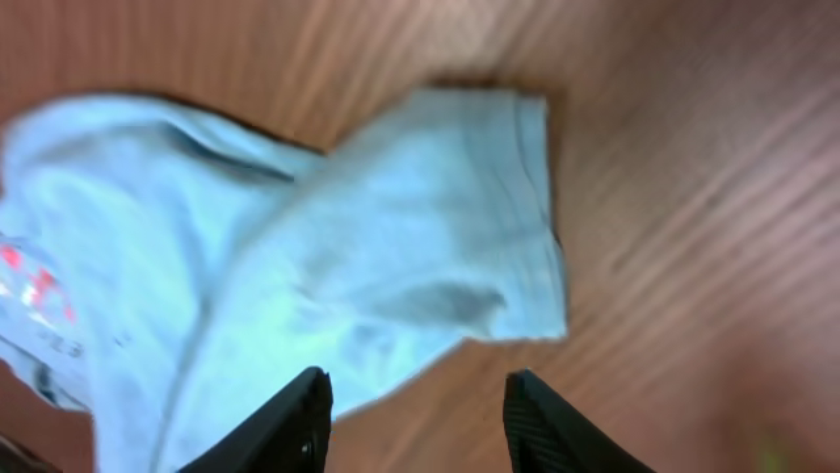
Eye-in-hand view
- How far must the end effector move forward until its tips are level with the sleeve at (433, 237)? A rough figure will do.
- 11 centimetres.
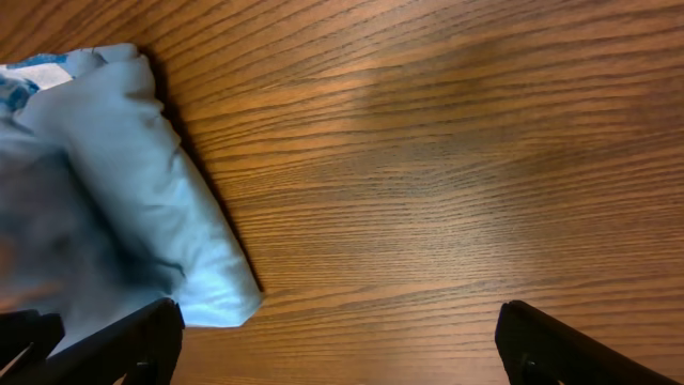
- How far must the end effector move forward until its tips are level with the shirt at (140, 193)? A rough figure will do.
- 15 centimetres.
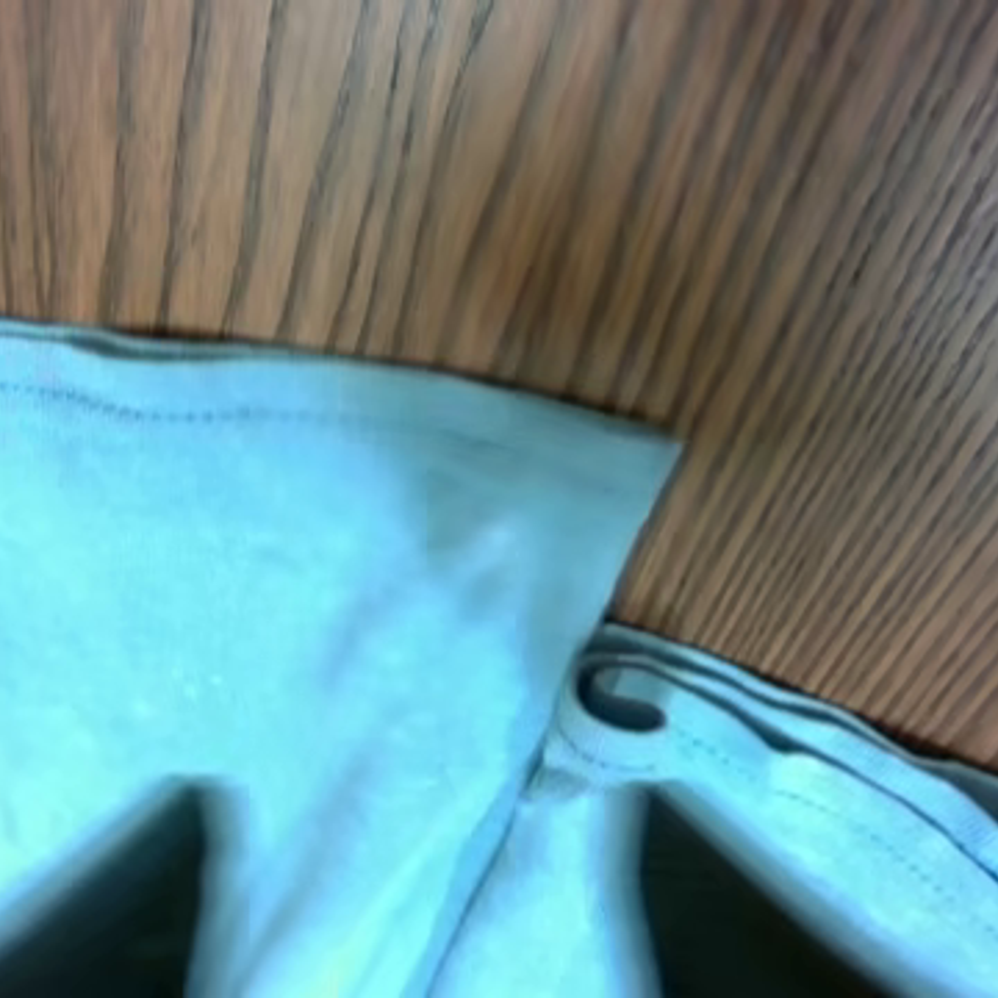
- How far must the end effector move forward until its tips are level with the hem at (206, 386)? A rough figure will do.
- 6 centimetres.
